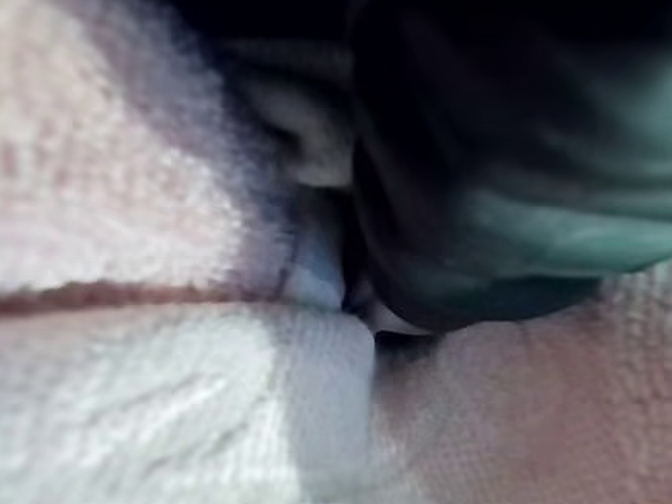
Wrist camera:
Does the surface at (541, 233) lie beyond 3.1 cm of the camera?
Yep.
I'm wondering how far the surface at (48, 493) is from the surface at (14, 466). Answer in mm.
6 mm.
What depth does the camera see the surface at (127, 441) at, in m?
0.070 m.
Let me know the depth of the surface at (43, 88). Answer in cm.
7.8 cm.
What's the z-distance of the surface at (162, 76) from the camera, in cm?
8.7 cm.
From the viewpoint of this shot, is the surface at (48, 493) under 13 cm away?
Yep.
